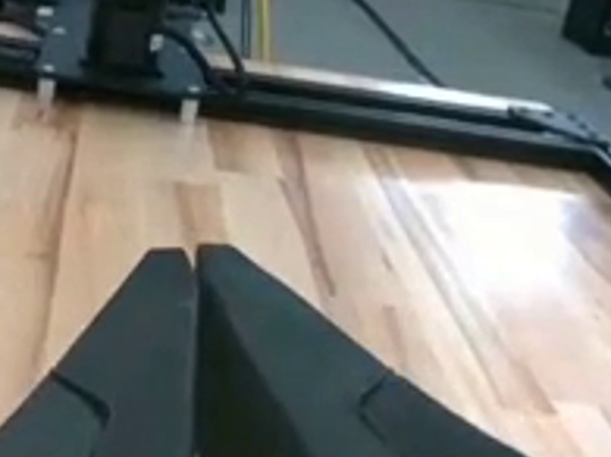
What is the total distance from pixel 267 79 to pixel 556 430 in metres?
0.415

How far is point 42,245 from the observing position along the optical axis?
518mm

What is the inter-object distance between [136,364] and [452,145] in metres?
0.740

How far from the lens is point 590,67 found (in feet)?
16.475

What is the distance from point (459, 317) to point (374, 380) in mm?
488

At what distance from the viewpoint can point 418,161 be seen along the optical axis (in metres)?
0.767

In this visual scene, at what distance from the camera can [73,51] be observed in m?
0.747

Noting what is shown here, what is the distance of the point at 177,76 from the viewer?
0.752 meters

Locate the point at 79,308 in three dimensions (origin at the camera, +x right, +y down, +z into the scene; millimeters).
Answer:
(-106, 38, 470)

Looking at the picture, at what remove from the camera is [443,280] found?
0.593 meters

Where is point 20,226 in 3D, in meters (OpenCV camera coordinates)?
(-0.153, 0.000, 0.530)

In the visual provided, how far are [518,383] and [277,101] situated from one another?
1.114ft

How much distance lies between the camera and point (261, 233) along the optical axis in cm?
59.4

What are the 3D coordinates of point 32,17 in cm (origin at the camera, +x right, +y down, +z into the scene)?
(-25.7, -19.9, 91.9)

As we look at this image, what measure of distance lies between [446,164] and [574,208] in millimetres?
91

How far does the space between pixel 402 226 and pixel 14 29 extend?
1.252 feet

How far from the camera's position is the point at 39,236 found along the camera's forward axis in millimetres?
524

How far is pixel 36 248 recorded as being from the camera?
0.513m
